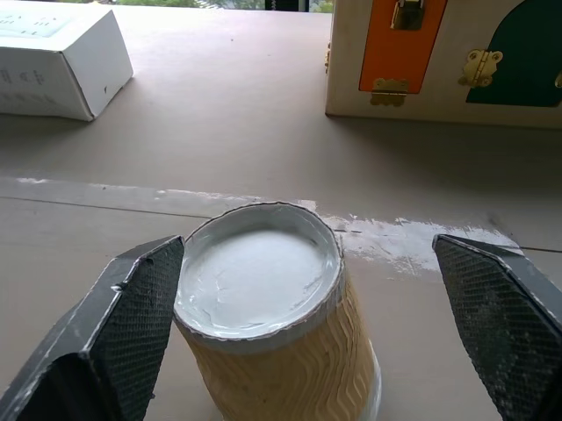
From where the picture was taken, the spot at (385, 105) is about 11.6 inches away.
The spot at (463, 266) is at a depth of 3.4 inches.
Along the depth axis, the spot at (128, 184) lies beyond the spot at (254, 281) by 6.0 inches.
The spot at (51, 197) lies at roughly 9.8 inches from the camera.
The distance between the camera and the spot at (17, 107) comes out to 11.9 inches.
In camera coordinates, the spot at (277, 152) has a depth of 10.9 inches.
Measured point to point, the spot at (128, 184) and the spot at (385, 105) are 8.6 inches apart.
